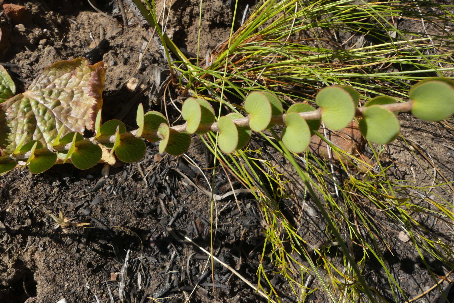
Prompt: Tell me the distance from the camera to the pale dry stick near x=330, y=162. A rough figure will do.
Response: around 17 centimeters

Prompt: Tell me the distance from the camera to the spot at pixel x=218, y=30. A rough figure will do.
Response: around 20 centimeters

Prompt: Tell me the distance from the camera to the reddish brown rock near x=342, y=142. A rough figure will do.
Response: around 17 centimeters

Prompt: Tell me the distance from the camera to the spot at pixel x=49, y=155. A rough figure will do.
Response: around 11 centimeters

Prompt: Tell me the distance from the camera to the spot at pixel x=86, y=220. A rough figure will do.
Response: around 15 centimeters

Prompt: Tell me the distance from the camera to the spot at pixel x=276, y=80. A rough figure will do.
Response: around 18 centimeters

